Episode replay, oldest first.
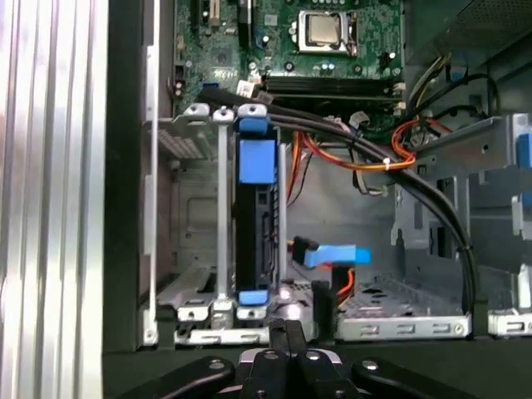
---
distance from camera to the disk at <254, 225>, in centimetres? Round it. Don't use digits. twenty centimetres
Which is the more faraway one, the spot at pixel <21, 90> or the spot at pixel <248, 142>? the spot at pixel <21, 90>
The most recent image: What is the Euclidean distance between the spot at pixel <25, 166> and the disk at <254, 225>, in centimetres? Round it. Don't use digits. twenty-nine centimetres
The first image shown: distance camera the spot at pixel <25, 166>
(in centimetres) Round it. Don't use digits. thirty-four centimetres
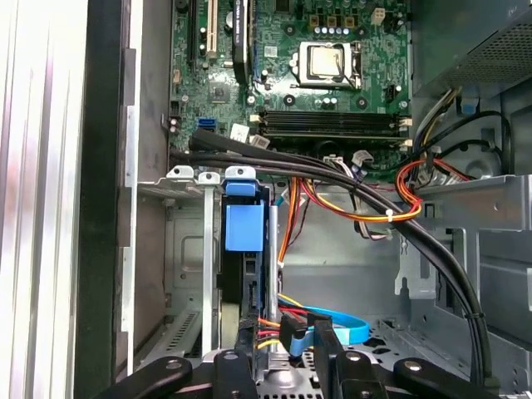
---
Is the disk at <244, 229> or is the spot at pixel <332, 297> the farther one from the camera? the spot at pixel <332, 297>
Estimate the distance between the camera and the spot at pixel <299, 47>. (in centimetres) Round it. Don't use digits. thirty-three centimetres
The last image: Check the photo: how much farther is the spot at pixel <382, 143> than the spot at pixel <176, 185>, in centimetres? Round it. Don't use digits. ten centimetres
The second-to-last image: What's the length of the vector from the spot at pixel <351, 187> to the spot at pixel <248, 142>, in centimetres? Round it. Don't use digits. twenty centimetres
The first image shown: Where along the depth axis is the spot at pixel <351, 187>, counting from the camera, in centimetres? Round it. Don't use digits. thirty-seven centimetres
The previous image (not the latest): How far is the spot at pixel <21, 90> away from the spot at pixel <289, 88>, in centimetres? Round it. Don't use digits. twenty-eight centimetres
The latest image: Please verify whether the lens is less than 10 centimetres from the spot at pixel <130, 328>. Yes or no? no
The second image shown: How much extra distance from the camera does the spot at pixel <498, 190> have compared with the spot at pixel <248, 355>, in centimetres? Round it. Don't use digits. ten centimetres
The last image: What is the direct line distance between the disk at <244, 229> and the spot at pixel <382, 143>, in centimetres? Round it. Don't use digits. nineteen centimetres
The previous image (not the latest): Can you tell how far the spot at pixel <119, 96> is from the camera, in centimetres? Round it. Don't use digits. eighteen centimetres
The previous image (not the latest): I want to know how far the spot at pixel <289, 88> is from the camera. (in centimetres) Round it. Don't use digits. thirty-four centimetres
